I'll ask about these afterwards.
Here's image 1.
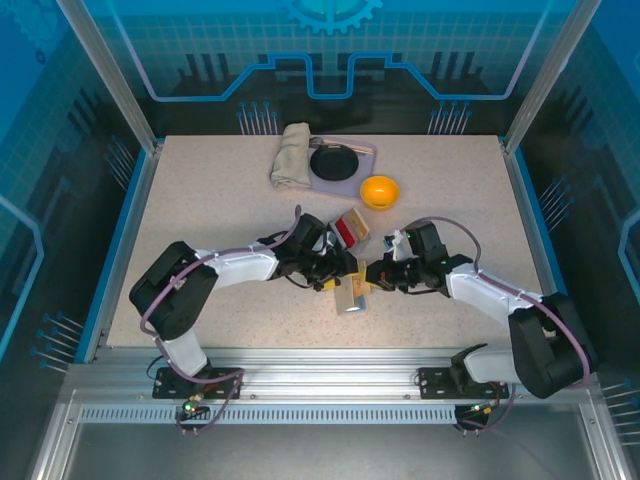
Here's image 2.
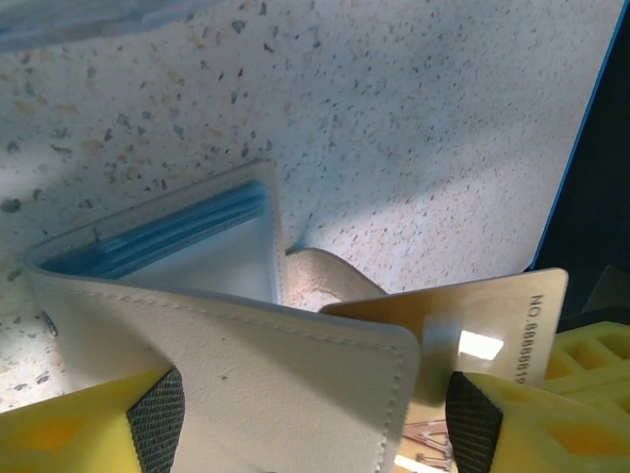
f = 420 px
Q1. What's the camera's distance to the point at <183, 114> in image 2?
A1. approximately 10.8 cm

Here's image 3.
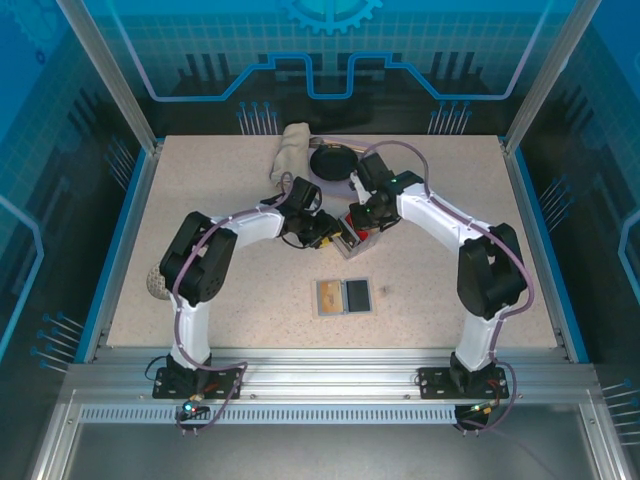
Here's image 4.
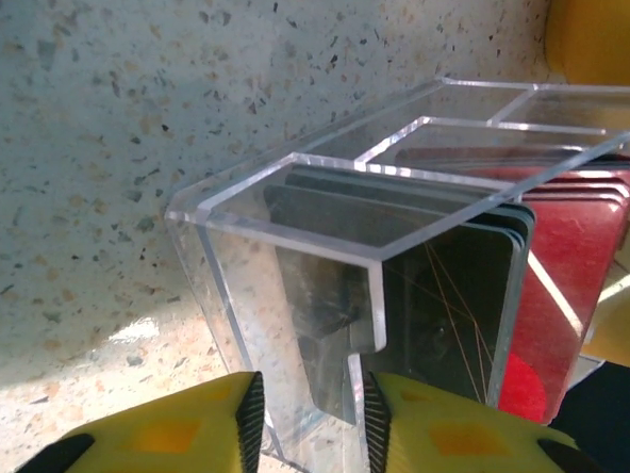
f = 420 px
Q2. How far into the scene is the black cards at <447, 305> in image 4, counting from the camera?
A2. approximately 9.1 cm

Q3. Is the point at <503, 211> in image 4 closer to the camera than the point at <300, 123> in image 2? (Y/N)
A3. Y

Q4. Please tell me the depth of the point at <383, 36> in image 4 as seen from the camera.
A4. approximately 11.1 cm

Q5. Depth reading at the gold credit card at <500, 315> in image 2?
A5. approximately 8.7 cm

